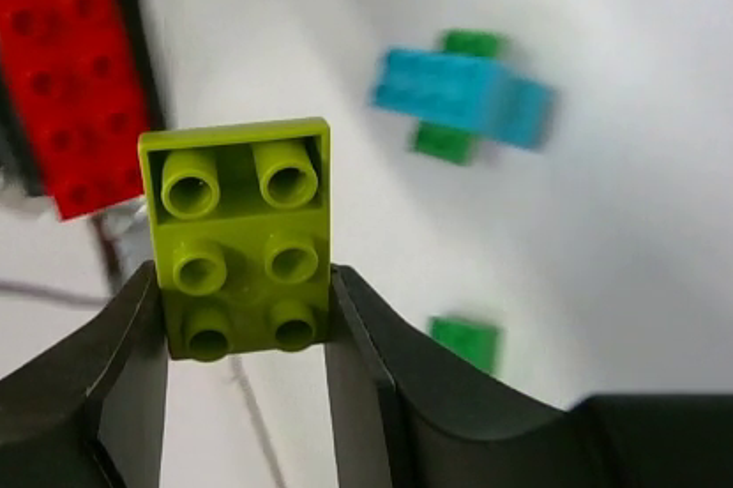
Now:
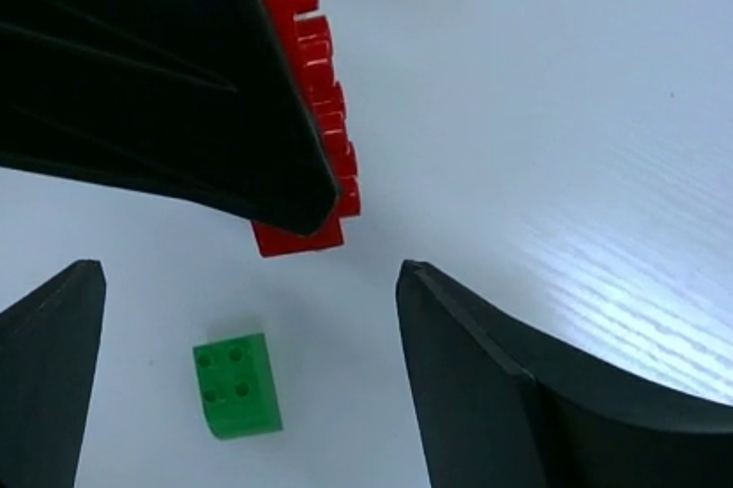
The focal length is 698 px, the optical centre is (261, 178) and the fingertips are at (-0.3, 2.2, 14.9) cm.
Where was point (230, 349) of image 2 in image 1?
[455, 333]
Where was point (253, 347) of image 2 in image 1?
[478, 338]
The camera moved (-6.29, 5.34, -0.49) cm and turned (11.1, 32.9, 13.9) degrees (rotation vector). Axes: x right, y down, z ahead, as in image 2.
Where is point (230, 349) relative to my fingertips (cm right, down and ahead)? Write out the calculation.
Match in image 1: (455, 333)
Lens distortion: small
Corrected for the turn = (455, 333) rotated by (-11.1, -32.9, -13.9) degrees = (97, 479)
Shift in x = 97 - 230 = -133 px
Pixels from centre = 97 - 261 = -164 px
Depth = (focal length × move right - pixels from centre × move ahead) / shift = (698 × (-6.29) - (-164) × (-0.49)) / (-133) = (-4390.42 - 80.36) / (-133) = -4470.78 / (-133) = 33.6 cm
Right of the camera = (x - centre x) × depth / focal length = (230 - 261) × 33.6 / 698 = -1.5 cm
Down from the camera = (y - centre y) × depth / focal length = (349 - 178) × 33.6 / 698 = 8.2 cm
Offset = (right, down, depth) - fingertips = (-1.5, 8.2, 33.6) - (-0.3, 2.2, 14.9) = (-1.2, 6.0, 18.7) cm
Would the fingertips close on that exact spot? no
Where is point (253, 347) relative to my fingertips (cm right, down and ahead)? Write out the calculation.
Match in image 1: (478, 338)
Lens distortion: small
Corrected for the turn = (478, 338) rotated by (-11.1, -32.9, -13.9) degrees = (121, 475)
Shift in x = 121 - 253 = -132 px
Pixels from centre = 121 - 261 = -140 px
Depth = (focal length × move right - pixels from centre × move ahead) / shift = (698 × (-6.29) - (-140) × (-0.49)) / (-132) = (-4390.42 - 68.6) / (-132) = -4459.02 / (-132) = 33.8 cm
Right of the camera = (x - centre x) × depth / focal length = (253 - 261) × 33.8 / 698 = -0.4 cm
Down from the camera = (y - centre y) × depth / focal length = (347 - 178) × 33.8 / 698 = 8.2 cm
Offset = (right, down, depth) - fingertips = (-0.4, 8.2, 33.8) - (-0.3, 2.2, 14.9) = (-0.1, 6.0, 18.9) cm
Would the fingertips close on that exact spot? no
